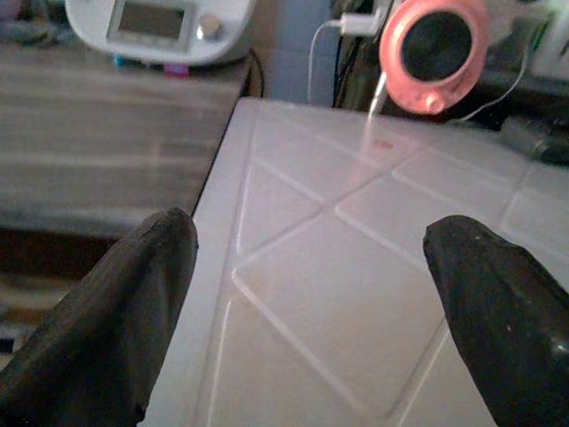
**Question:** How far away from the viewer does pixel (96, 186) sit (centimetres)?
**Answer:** 25.3 cm.

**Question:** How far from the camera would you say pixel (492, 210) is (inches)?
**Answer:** 11.9 in.

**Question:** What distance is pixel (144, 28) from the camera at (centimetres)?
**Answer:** 53.2 cm.

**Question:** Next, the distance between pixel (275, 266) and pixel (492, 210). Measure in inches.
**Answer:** 8.2 in.

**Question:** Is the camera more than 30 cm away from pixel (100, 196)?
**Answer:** No.

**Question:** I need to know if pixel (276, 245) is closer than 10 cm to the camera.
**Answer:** No.

